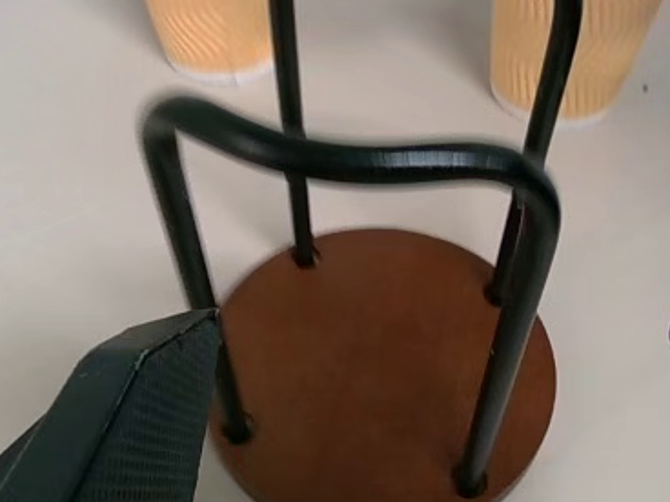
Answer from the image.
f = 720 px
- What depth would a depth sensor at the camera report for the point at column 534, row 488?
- 7.5 in
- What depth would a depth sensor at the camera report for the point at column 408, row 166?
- 3.9 in
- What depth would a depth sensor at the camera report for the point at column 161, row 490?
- 3.1 in
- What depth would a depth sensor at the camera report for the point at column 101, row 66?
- 12.6 in
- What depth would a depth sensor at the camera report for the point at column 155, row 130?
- 4.5 in
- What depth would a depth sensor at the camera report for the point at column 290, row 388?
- 8.2 in
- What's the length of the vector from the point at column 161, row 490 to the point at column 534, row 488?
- 5.5 in
